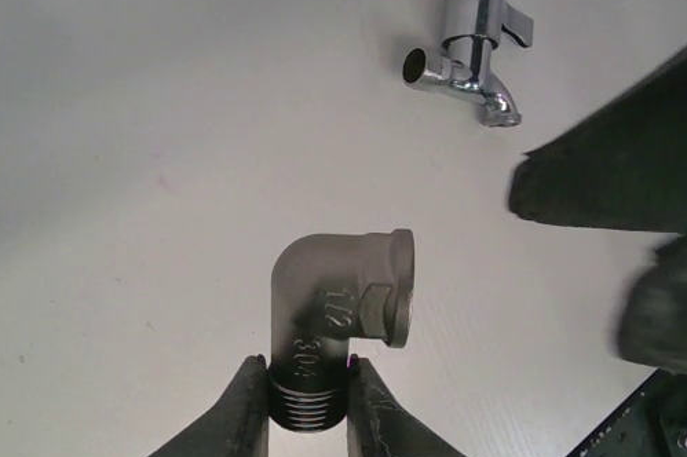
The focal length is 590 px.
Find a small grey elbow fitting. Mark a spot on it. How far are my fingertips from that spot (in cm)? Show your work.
Where the fingertips would meet: at (310, 371), depth ≈ 14.9 cm
Small grey elbow fitting: at (344, 274), depth ≈ 12.4 cm
Forward = object depth − fingertip depth = 12.4 − 14.9 = -2.5 cm
Right of the fingertips ≈ 0.7 cm
Down from the fingertips ≈ -2.3 cm
Distance = √(forward² + right² + down²) = √((-2.5)² + 0.7² + (-2.3)²) = 3.5 cm
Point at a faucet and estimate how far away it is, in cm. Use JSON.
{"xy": [449, 70], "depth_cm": 29.1}
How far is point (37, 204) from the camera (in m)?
0.229
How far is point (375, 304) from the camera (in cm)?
12.4
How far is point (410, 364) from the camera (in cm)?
31.6
